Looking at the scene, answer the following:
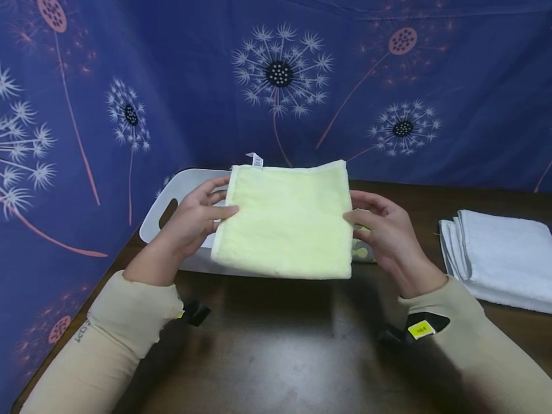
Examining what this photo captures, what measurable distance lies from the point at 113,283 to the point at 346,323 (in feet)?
1.106

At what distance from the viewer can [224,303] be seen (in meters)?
0.467

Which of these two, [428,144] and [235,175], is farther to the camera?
[428,144]

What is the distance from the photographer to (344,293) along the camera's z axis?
46.3 centimetres

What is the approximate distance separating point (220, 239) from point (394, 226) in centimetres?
21.0

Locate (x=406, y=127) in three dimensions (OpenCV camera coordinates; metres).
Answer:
(0.275, -0.186, 0.542)

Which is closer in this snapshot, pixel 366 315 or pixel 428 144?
pixel 366 315

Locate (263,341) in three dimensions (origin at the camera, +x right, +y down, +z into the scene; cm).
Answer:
(-1.8, 23.1, 41.6)

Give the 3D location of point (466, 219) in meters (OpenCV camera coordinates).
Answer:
(0.406, 0.029, 0.539)

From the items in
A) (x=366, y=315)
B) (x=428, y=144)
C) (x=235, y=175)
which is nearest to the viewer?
(x=235, y=175)

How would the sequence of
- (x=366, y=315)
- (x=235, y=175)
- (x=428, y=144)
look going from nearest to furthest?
(x=235, y=175), (x=366, y=315), (x=428, y=144)

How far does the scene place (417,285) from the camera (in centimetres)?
28.3

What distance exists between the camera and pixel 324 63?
0.463 m

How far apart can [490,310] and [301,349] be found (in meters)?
0.356

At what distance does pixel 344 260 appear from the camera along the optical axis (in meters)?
0.317

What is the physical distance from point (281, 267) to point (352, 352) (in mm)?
210

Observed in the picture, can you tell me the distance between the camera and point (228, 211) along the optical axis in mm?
345

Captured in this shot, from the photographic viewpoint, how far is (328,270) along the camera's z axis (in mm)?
318

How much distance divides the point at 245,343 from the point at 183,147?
48.4 centimetres

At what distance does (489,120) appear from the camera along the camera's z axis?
49.8cm

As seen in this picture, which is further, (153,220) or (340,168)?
(153,220)

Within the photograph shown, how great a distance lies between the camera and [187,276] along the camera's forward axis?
497 millimetres

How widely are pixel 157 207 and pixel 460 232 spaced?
589 mm
